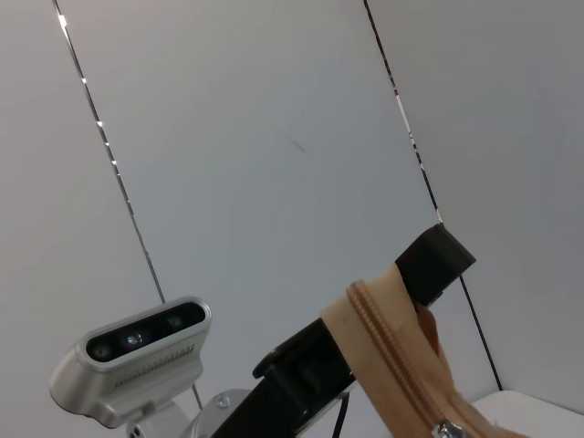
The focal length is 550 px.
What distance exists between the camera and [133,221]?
0.709 metres

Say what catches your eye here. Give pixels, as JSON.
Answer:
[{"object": "tan zipper", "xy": [392, 360]}]

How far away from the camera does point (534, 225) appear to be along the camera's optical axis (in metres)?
0.658

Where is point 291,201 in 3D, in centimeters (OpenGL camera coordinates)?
(-0.9, 2.7, -76.2)

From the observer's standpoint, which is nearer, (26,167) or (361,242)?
(26,167)

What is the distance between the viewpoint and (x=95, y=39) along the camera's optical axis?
70.9 cm

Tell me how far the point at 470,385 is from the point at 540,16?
50.7cm

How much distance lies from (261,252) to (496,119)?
340 mm

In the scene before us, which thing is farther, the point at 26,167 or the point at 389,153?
the point at 389,153

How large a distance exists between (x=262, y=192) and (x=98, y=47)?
27.8 cm

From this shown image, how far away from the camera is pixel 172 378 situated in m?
0.275

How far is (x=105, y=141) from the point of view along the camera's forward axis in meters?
0.706

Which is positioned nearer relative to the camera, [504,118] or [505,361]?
[504,118]

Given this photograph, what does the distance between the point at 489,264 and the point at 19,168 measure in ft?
2.015

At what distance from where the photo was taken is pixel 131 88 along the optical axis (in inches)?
28.23

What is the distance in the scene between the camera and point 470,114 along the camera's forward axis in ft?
2.287

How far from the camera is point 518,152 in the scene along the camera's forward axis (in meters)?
0.646

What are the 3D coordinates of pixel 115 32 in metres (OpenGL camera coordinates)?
(-0.235, 0.241, -0.715)
